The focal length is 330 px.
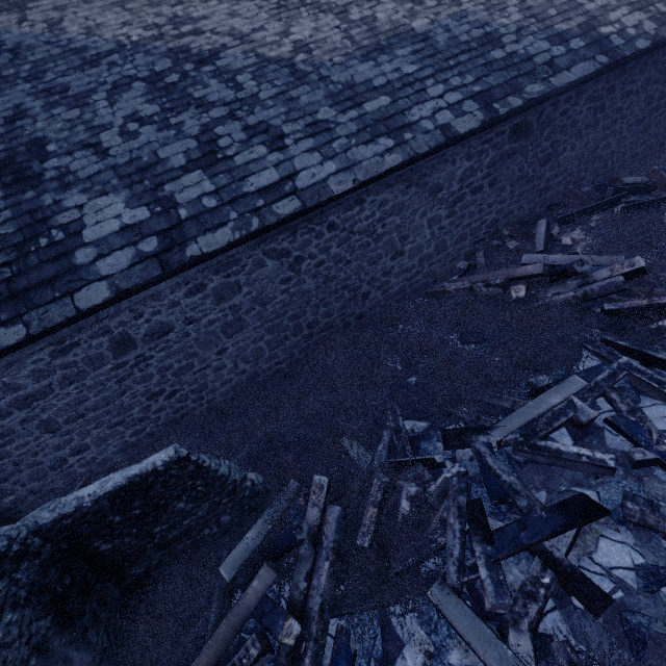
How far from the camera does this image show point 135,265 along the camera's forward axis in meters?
4.80

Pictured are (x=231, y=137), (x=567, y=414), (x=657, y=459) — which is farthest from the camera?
(x=231, y=137)

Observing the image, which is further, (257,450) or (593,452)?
(257,450)

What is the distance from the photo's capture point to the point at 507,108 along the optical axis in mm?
6191

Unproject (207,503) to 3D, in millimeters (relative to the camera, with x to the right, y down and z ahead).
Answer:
(-1420, 1927, 3771)

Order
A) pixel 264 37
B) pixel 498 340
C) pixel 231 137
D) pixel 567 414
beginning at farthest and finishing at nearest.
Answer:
pixel 264 37, pixel 231 137, pixel 498 340, pixel 567 414

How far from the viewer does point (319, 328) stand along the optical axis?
651 centimetres

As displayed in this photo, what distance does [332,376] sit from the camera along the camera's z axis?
587 centimetres

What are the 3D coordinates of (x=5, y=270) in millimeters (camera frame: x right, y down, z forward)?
(-4607, -886, 4688)

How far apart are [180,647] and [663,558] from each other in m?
4.42

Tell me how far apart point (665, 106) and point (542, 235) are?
532 centimetres

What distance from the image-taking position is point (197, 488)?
3654 millimetres

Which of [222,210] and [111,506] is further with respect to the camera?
[222,210]

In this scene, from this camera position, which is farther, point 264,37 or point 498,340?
point 264,37

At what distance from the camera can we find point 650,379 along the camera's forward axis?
3.97 m

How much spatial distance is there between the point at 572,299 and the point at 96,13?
1004 cm

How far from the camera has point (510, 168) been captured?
22.8 feet

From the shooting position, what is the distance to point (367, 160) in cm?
564

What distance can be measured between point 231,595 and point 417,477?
7.82 feet

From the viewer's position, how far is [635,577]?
9.04 ft

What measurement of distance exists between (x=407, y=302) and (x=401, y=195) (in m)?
2.04

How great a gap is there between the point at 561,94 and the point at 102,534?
1016 centimetres

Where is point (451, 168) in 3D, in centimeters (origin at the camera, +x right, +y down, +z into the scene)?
(226, -315, 636)
